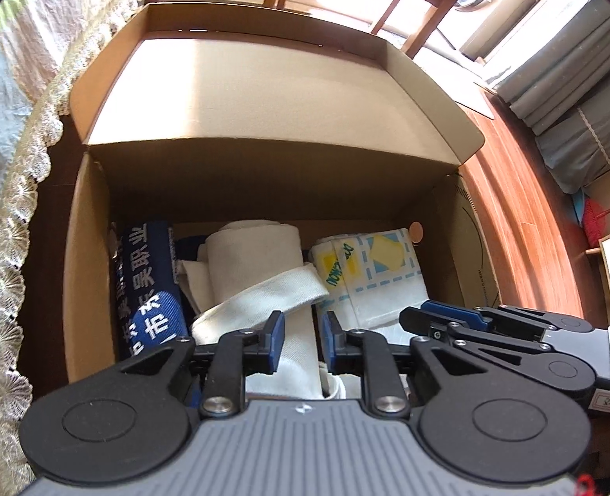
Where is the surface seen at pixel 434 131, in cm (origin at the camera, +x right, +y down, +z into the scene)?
(13.5, -12.3, 26.7)

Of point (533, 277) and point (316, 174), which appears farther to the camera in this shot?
point (533, 277)

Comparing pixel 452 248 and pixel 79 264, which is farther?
pixel 452 248

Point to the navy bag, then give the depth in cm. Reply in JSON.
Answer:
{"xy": [148, 292], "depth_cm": 17.9}

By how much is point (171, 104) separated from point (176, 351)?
17.0cm

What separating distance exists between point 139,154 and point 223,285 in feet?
0.352

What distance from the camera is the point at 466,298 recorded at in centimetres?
24.2

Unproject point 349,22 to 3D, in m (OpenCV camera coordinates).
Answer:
(0.166, -0.871, 0.866)

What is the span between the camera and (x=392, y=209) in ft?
0.968

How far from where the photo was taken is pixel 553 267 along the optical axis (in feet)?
2.597

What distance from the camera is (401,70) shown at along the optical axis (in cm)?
31.1

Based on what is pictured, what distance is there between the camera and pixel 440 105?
26.5 centimetres

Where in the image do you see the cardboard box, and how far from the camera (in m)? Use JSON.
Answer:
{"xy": [453, 237], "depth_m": 0.257}

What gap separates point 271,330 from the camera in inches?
4.36

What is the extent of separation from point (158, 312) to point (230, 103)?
0.155 meters

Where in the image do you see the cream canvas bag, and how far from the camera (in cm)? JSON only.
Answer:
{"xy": [258, 265], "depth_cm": 20.5}

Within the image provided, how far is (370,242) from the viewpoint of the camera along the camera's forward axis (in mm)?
250

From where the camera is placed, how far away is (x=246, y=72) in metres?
0.218

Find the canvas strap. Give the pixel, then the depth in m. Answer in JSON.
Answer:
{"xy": [266, 297], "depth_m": 0.194}

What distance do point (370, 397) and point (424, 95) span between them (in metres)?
0.330

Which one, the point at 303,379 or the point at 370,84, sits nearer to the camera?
the point at 303,379
